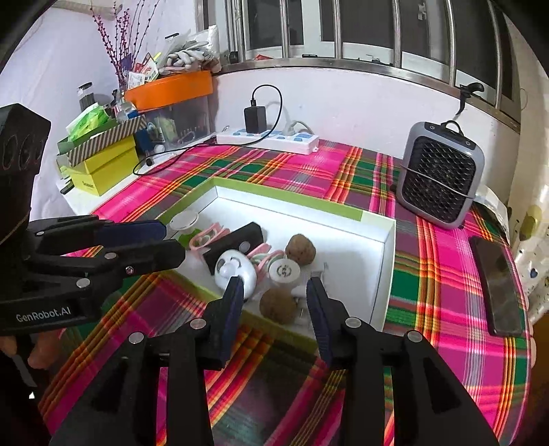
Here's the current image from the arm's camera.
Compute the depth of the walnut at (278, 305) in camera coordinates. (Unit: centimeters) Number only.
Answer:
14.9
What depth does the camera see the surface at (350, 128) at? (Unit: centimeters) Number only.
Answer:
45.1
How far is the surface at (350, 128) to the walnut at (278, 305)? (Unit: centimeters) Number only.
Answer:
46.8
